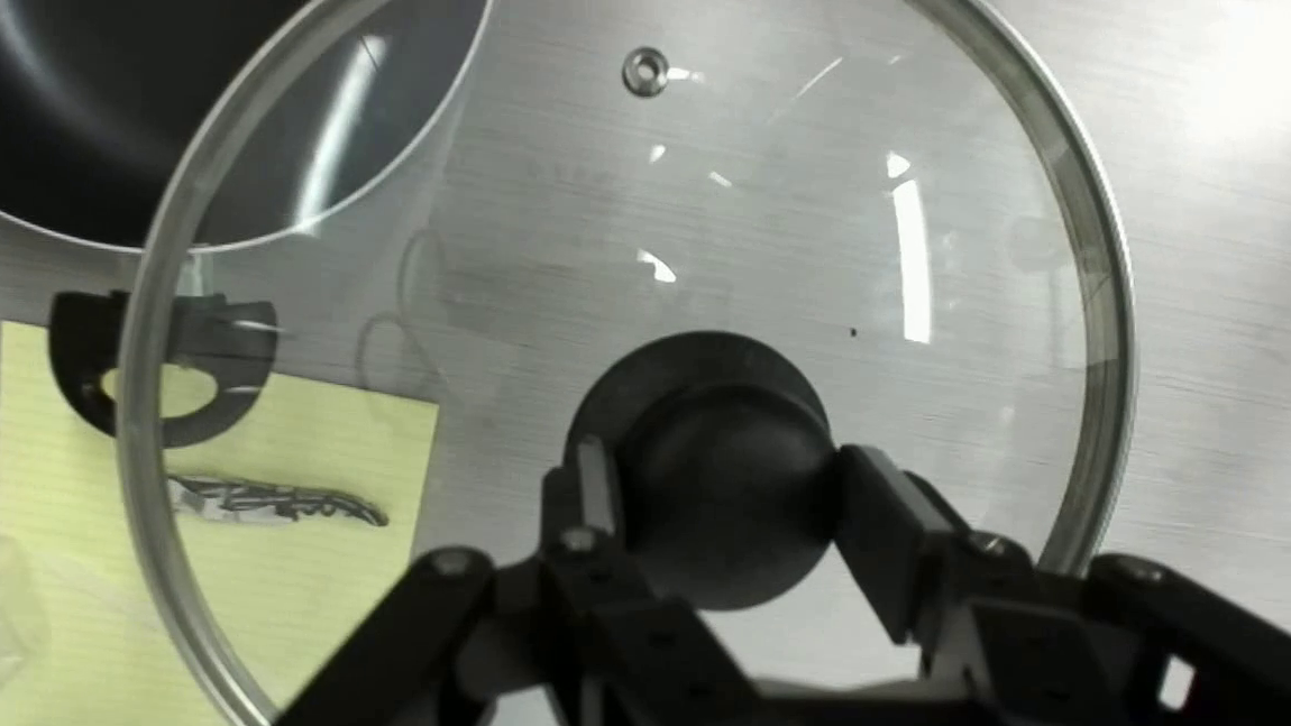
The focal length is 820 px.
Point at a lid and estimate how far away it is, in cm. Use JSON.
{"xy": [784, 172], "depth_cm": 40.6}
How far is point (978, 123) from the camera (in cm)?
39.8
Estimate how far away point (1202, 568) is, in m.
0.49
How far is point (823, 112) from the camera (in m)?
0.40
